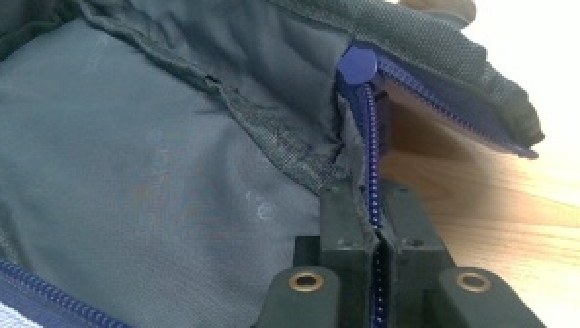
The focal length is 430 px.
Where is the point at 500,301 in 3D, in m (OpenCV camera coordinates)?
(0.033, 0.022, 0.063)

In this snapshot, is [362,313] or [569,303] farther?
[569,303]

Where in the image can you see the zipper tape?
(366,139)

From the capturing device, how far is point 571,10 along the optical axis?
0.238 m

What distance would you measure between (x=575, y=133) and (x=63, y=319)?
20.7 cm

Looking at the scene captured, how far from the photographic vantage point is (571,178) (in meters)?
0.171

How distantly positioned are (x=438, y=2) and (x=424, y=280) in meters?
0.239

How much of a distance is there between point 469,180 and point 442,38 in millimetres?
76

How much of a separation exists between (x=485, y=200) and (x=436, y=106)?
5.5cm

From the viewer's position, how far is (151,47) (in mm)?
224

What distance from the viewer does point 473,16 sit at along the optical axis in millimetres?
251

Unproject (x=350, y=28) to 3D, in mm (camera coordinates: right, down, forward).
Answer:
(22, -49, 155)

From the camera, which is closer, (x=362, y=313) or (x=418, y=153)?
(x=362, y=313)

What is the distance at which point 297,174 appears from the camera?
18.2 centimetres

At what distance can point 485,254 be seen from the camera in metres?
0.158

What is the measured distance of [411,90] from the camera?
14.6 centimetres

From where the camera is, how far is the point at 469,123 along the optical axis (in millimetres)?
146

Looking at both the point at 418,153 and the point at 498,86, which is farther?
the point at 418,153
